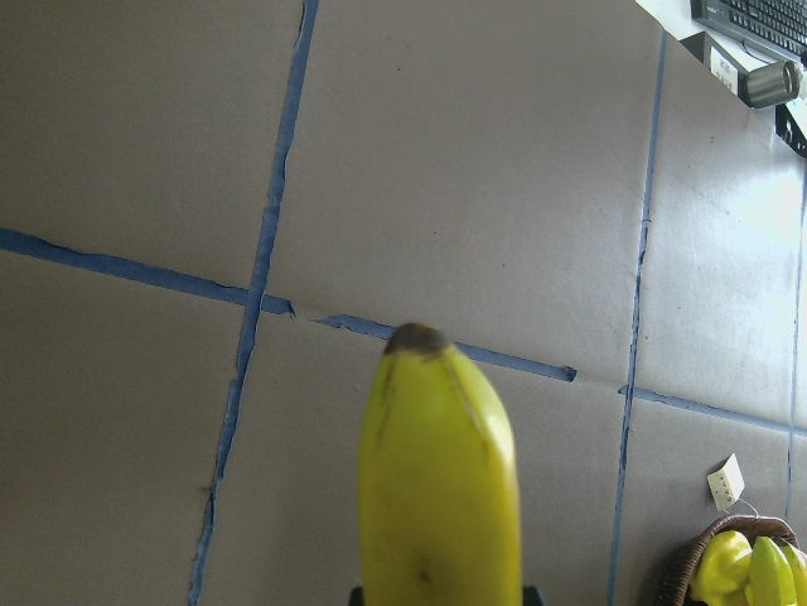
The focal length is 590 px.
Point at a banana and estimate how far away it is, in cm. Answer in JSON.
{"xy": [438, 482], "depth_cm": 13.0}
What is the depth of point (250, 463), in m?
0.341
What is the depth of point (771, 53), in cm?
102.8
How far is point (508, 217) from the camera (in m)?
0.480
